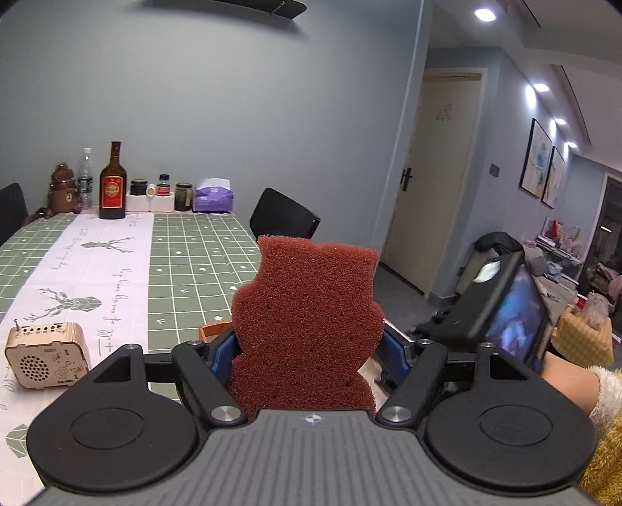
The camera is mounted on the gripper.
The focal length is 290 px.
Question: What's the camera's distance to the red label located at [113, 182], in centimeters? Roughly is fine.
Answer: 73 centimeters.

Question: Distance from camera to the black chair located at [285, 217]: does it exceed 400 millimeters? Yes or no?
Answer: Yes.

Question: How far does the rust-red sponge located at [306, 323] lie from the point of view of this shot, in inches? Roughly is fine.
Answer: 4 inches.

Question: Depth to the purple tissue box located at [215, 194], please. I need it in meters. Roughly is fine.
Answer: 1.03 meters.

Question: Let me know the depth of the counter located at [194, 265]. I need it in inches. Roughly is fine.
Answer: 23 inches.

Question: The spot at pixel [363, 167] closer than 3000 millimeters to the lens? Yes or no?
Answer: Yes.

